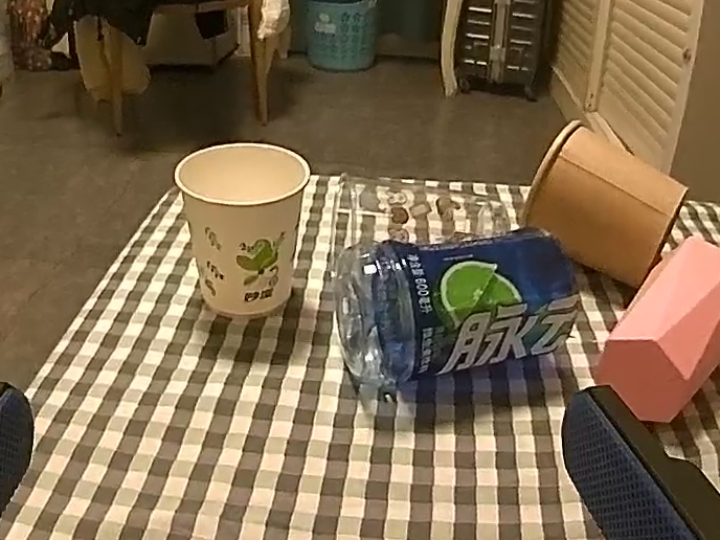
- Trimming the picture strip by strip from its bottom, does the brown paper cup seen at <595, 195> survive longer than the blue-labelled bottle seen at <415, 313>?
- Yes.
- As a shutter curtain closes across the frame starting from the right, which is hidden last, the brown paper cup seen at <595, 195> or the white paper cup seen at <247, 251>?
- The white paper cup.
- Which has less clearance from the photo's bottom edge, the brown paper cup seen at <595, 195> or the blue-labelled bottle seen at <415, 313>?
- The blue-labelled bottle.
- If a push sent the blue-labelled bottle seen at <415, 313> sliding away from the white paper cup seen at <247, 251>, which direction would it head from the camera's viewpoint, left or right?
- Right.
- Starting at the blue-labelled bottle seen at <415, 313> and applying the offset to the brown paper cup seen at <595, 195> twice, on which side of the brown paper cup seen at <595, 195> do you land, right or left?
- Right.
